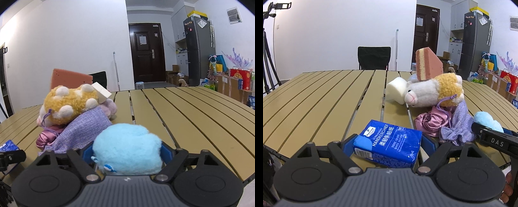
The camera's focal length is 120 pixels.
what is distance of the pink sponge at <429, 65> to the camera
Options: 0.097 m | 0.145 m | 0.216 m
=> 0.216 m
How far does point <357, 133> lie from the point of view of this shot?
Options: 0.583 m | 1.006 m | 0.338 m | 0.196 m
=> 0.196 m
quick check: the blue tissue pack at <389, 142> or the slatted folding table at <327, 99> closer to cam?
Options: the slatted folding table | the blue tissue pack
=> the blue tissue pack
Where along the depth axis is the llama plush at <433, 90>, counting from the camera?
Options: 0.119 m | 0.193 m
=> 0.193 m
